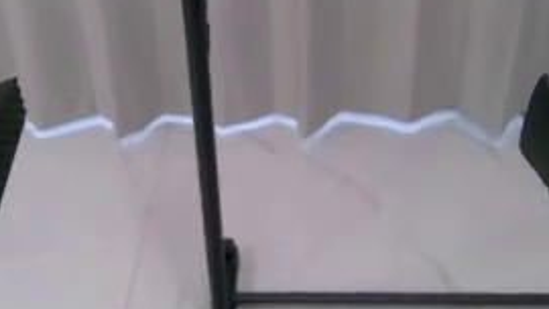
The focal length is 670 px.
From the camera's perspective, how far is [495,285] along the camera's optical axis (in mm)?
1138

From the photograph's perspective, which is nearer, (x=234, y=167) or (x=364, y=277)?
(x=364, y=277)

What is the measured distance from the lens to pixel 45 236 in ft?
3.998

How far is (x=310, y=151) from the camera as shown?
1.468 metres

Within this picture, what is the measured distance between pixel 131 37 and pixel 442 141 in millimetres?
727

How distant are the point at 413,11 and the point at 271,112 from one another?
393 millimetres

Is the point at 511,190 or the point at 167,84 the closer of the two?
the point at 511,190

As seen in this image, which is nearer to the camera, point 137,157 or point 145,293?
point 145,293

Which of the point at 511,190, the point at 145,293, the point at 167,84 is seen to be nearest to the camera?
the point at 145,293

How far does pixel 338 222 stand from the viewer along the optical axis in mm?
1269

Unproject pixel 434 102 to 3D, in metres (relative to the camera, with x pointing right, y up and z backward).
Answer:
(0.362, 0.119, -1.533)

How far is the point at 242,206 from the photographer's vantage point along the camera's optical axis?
130.7 cm

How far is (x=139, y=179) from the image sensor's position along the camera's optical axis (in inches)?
54.18

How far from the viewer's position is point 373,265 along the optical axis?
117.6 centimetres

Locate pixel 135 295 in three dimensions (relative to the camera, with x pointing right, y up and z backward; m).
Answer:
(-0.234, -0.237, -1.103)

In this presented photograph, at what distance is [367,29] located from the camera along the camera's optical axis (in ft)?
4.724

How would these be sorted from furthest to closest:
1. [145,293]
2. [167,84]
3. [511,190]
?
[167,84] → [511,190] → [145,293]

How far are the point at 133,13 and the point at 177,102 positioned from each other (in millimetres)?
241

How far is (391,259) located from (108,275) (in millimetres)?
496

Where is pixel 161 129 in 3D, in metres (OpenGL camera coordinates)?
(-0.265, 0.059, -1.528)

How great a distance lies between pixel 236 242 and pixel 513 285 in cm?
47.5

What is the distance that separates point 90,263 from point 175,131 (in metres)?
0.447

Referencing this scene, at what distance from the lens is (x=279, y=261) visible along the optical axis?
118.3 centimetres
